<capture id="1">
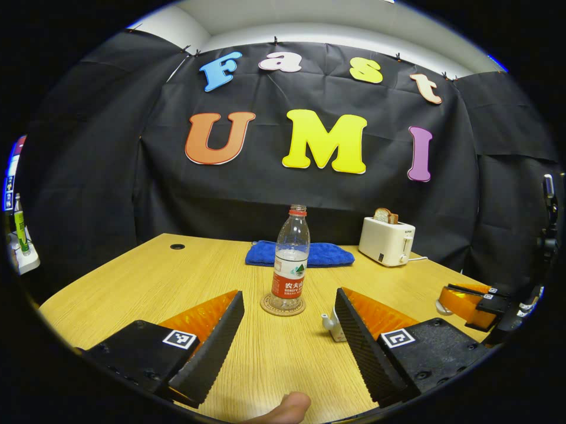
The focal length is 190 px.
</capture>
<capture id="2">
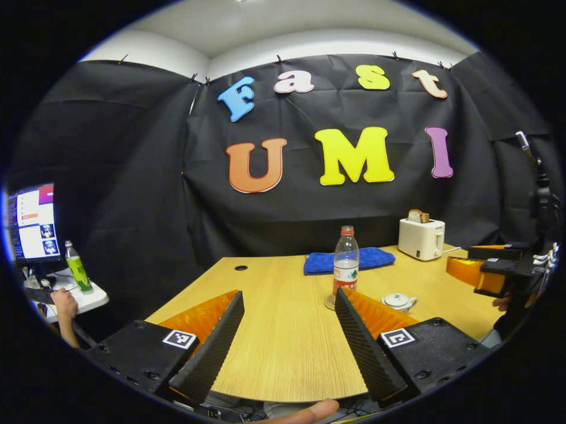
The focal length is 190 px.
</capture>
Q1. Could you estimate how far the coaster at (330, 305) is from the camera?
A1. around 38.5 centimetres

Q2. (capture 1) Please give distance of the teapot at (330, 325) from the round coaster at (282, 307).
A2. around 10.7 centimetres

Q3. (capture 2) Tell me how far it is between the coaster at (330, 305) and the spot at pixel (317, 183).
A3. around 55.7 centimetres

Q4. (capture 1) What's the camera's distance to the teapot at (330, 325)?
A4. around 21.8 centimetres

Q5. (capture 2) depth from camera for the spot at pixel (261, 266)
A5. around 69.3 centimetres

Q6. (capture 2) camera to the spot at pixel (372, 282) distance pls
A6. around 47.2 centimetres

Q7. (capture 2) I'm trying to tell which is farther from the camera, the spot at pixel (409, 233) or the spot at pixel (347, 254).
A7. the spot at pixel (409, 233)

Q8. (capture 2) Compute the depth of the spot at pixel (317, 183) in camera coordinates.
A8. around 78.2 centimetres

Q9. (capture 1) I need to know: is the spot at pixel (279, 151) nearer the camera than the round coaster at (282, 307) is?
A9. no

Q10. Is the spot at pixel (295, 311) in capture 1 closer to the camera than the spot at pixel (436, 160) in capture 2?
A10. yes

